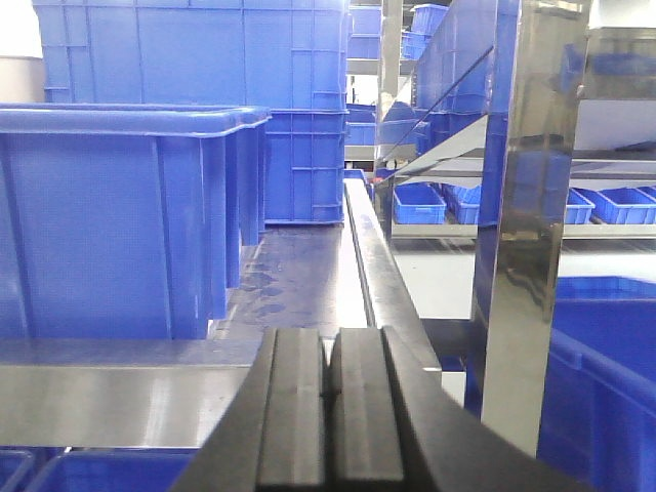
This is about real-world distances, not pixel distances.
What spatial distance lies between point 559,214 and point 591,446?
0.811ft

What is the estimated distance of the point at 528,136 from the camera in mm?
283

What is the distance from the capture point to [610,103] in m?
0.29

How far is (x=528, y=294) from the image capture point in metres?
0.31

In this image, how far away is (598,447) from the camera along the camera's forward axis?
0.42 meters

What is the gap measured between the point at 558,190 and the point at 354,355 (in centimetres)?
23.2

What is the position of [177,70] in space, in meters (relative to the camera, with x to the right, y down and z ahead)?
(-0.200, -0.215, 0.686)

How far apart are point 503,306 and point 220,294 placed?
0.21 m

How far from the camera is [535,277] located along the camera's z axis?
0.998ft

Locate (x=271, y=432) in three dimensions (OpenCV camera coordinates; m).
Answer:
(-0.009, 0.031, 0.078)

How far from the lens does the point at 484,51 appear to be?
0.32 metres

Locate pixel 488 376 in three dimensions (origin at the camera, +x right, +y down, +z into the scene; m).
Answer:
(0.102, 0.093, 0.320)

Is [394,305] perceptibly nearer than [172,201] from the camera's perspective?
No

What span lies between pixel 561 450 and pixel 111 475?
637 millimetres

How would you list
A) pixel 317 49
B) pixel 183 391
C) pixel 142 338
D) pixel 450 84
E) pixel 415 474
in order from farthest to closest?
pixel 317 49
pixel 450 84
pixel 142 338
pixel 183 391
pixel 415 474

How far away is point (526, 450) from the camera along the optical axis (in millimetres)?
338

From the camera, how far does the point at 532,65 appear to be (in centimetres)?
27.3

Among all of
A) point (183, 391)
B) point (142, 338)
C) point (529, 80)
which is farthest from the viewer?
point (142, 338)

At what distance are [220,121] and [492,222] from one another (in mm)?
181

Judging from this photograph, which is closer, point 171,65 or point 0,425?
point 0,425

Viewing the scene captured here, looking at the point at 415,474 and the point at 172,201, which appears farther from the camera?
the point at 172,201

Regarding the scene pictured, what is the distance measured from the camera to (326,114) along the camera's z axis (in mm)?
699

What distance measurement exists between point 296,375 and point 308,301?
0.37 m
